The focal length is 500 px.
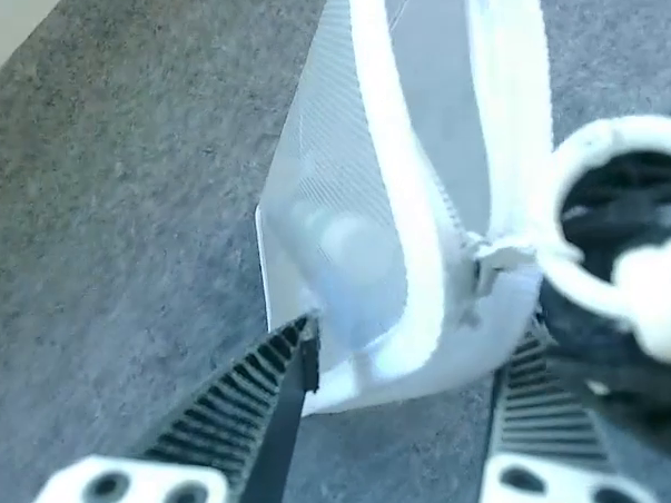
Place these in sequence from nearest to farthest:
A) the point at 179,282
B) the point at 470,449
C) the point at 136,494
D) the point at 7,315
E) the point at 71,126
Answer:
the point at 136,494, the point at 470,449, the point at 179,282, the point at 7,315, the point at 71,126

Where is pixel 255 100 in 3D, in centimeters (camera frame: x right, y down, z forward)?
(-5.6, -10.6, 35.2)

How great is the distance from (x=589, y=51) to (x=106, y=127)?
33.4 cm

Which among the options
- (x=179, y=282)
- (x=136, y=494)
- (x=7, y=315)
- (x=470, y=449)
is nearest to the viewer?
(x=136, y=494)

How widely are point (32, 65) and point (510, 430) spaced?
480mm

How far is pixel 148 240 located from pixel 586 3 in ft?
1.04

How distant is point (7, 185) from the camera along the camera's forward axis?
1.276 ft

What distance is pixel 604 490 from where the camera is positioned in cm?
7.0

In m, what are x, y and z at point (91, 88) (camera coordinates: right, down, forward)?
(-0.192, -0.128, 0.396)

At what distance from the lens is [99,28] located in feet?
1.36

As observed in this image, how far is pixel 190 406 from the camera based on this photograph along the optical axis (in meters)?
0.09

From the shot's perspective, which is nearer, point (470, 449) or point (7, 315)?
point (470, 449)

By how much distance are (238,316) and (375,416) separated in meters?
0.10

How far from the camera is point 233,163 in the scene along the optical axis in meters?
0.34

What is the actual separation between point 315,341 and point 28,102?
405mm

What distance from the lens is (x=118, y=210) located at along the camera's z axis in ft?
1.16

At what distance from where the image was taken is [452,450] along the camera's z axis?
256 mm

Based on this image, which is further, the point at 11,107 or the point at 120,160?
the point at 11,107

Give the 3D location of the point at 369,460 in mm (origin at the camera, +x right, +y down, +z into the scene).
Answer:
(18, 109, 265)

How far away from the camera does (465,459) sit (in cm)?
25.4

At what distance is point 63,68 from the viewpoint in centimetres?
41.2

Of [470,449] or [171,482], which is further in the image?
[470,449]

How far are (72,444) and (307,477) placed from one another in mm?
152
